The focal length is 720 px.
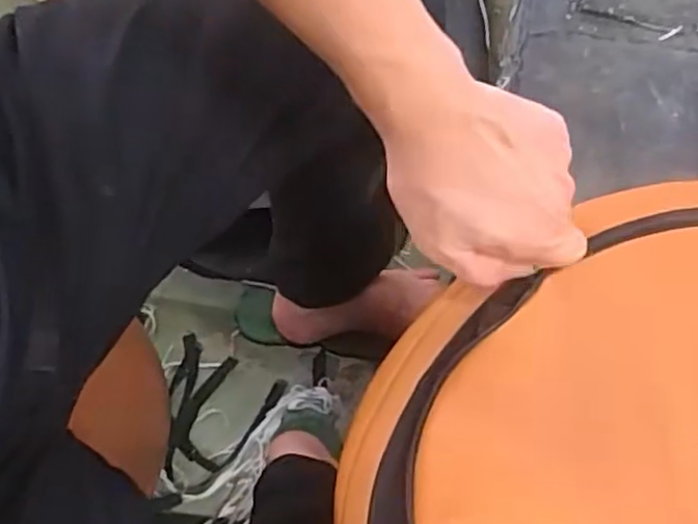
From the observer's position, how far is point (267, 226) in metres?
0.84

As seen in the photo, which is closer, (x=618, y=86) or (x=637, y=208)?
(x=637, y=208)

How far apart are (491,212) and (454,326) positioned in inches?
4.05

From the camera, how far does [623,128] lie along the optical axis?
0.64m

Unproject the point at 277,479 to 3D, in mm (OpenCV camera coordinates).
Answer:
(-66, 206, 694)

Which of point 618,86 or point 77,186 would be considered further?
point 618,86

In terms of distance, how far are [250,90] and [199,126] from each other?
4.1 centimetres

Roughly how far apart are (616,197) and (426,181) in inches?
5.93

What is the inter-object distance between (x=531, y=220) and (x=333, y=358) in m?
0.55

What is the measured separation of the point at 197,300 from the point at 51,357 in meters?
0.54

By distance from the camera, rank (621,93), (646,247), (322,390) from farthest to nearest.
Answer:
(322,390), (621,93), (646,247)

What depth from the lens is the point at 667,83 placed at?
0.66 meters

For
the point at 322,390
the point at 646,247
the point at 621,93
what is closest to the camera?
the point at 646,247

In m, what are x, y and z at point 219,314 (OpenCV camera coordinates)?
(-0.160, 0.064, 0.909)

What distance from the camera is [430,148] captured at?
1.145ft

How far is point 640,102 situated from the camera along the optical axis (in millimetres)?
650

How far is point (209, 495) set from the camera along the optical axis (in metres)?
0.84

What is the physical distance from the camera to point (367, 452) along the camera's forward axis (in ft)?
1.40

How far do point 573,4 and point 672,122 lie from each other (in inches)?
5.92

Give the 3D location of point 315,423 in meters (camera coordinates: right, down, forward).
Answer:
(-0.037, 0.187, 0.847)

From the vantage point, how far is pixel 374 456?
0.42m

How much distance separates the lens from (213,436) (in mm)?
864
